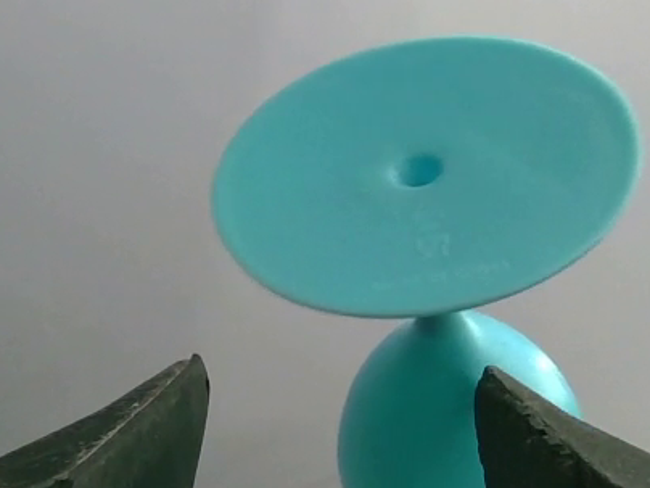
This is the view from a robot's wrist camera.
The depth of the spot at pixel column 274, row 181 is 10.8 cm.
The depth of the spot at pixel column 393, row 205 is 10.1 cm.
The depth of the spot at pixel column 555, row 63 is 10.9 cm.
